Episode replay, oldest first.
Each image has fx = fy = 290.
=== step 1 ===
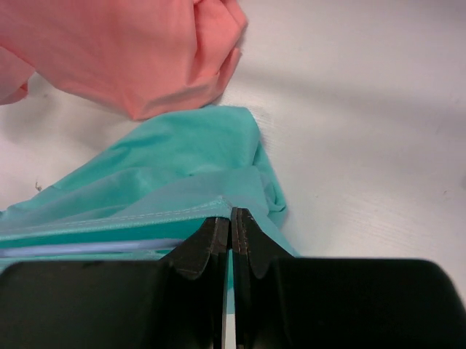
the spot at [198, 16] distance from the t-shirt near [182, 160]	8.9 inches
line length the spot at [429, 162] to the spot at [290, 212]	7.3 inches
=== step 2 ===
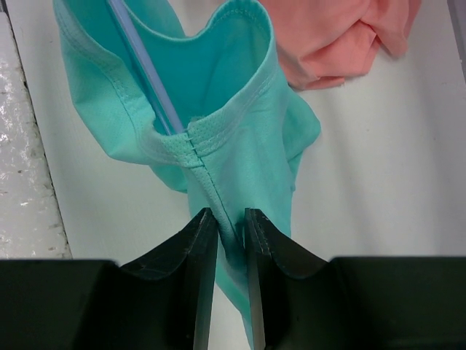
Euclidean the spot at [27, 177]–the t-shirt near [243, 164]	14.2 inches
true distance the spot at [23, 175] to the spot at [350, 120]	19.2 inches
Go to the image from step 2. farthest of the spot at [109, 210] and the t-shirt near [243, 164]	The spot at [109, 210]
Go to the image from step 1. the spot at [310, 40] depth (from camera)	16.2 inches
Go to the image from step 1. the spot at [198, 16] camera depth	17.2 inches
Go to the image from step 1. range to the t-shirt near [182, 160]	16.2 inches
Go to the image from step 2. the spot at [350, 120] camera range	18.4 inches
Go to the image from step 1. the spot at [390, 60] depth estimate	15.2 inches
